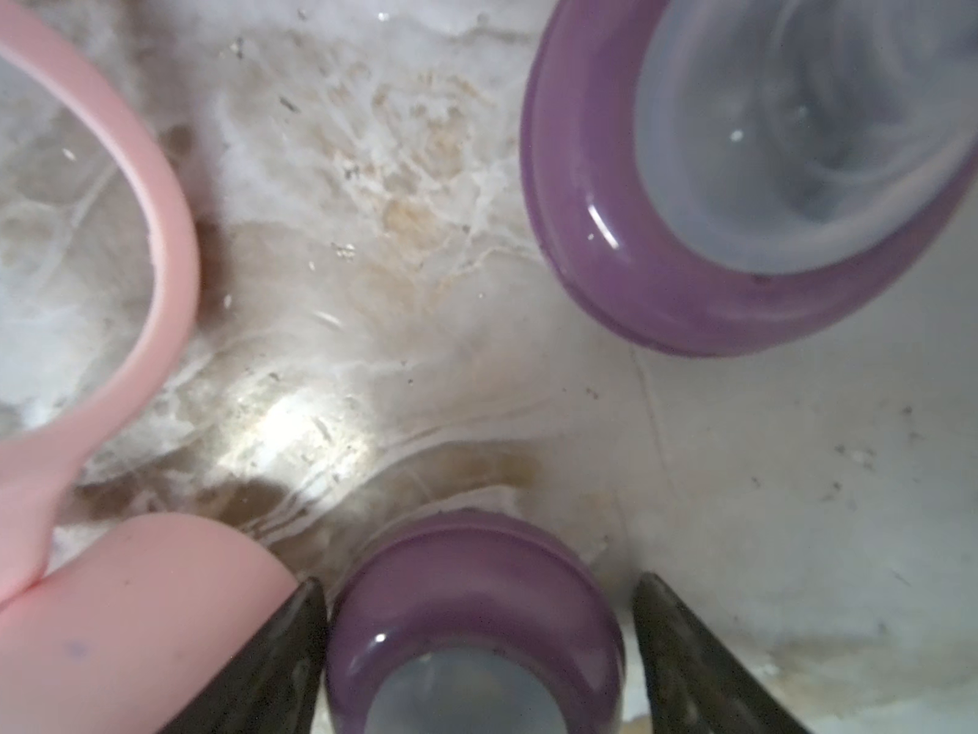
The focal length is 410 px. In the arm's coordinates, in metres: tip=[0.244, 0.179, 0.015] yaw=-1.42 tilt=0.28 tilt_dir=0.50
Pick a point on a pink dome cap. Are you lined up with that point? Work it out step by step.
Pink dome cap: pixel (115, 621)
Where the gripper would land: (485, 599)
Gap right in the picture: about -0.066 m
Gap up in the picture: about 0.010 m, after correcting for the viewing angle (in raw pixels, the point is below the landing spot)
Picture right, in the arm's axes = (cos(yaw), sin(yaw)) = (cos(-1.42), sin(-1.42)) = (0.150, -0.989)
Picture up, in the arm's axes = (-sin(yaw), cos(yaw)) = (0.989, 0.150)
Move = gap right * picture right + gap up * picture up = -0.066 * (0.150, -0.989) + 0.010 * (0.989, 0.150) = (0.000, 0.067) m
Goal = tip + move = (0.244, 0.179) + (0.000, 0.067) = (0.244, 0.246) m
Distance to move = sqrt(0.000^2 + 0.067^2) = 0.067 m
Lined up (within 0.02 m)? 0.067 >= 0.02, so no
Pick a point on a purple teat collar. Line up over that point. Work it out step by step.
Purple teat collar: pixel (477, 561)
Where the gripper would land: (485, 599)
Gap right in the picture: about 0.000 m
Gap up in the picture: about 0.018 m
Picture right, in the arm's axes = (cos(yaw), sin(yaw)) = (cos(-1.42), sin(-1.42)) = (0.150, -0.989)
Picture up, in the arm's axes = (-sin(yaw), cos(yaw)) = (0.989, 0.150)
Move = gap right * picture right + gap up * picture up = 0.000 * (0.150, -0.989) + 0.018 * (0.989, 0.150) = (0.018, 0.003) m
Goal = tip + move = (0.244, 0.179) + (0.018, 0.003) = (0.262, 0.182) m
Distance to move = sqrt(0.018^2 + 0.003^2) = 0.018 m
Lined up before the move (within 0.02 m)? 0.018 < 0.02, so yes
